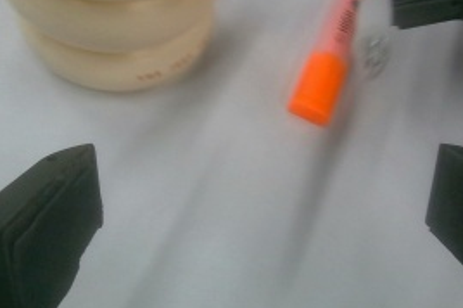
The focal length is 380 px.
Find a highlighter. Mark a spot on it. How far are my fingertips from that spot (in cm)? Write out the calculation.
Where the fingertips would meet: pixel (258, 161), depth ≈ 11.4 cm
Highlighter: pixel (323, 75), depth ≈ 21.5 cm
Forward = object depth - fingertip depth = 21.5 - 11.4 = 10.1 cm
Right of the fingertips ≈ 4.6 cm
Down from the fingertips ≈ -4.3 cm
Distance = √(forward² + right² + down²) = √(10.1² + 4.6² + (-4.3)²) = 11.9 cm
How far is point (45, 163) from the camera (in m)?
0.079
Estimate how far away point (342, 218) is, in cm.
19.7
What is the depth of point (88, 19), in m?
0.150
